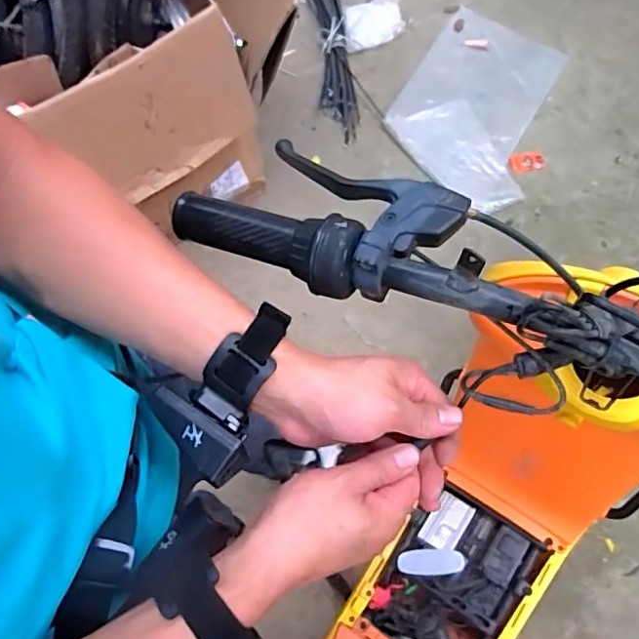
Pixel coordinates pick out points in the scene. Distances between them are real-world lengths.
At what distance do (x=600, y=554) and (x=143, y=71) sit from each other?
134.9 cm

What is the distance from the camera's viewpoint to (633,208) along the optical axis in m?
1.50

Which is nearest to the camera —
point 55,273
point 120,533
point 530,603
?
point 55,273

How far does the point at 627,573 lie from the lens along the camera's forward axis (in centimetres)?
115.6

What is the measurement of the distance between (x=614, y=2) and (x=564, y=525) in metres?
1.65

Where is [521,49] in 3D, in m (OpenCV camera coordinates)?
(0.618, -0.818, 1.701)

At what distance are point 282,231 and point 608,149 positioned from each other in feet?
4.89

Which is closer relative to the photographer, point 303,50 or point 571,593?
point 571,593

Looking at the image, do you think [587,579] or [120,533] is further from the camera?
[587,579]

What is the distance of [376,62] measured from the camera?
1.65 meters

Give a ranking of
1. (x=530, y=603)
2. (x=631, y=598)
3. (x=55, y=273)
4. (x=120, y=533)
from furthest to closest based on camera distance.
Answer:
(x=631, y=598) > (x=530, y=603) > (x=120, y=533) > (x=55, y=273)

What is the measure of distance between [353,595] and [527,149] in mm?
1233

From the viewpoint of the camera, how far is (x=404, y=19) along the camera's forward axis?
1706 mm

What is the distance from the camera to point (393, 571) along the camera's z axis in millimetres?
982

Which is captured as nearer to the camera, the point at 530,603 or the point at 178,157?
the point at 530,603

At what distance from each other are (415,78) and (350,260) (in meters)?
1.44

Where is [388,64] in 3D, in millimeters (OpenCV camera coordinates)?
(207, -737, 1651)

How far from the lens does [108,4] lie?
1367mm

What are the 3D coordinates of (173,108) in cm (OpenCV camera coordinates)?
(-27.8, -40.4, 111.9)

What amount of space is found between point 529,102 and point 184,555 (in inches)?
64.77

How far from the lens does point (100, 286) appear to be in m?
0.34

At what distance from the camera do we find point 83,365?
0.36m

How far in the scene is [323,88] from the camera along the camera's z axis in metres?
1.64
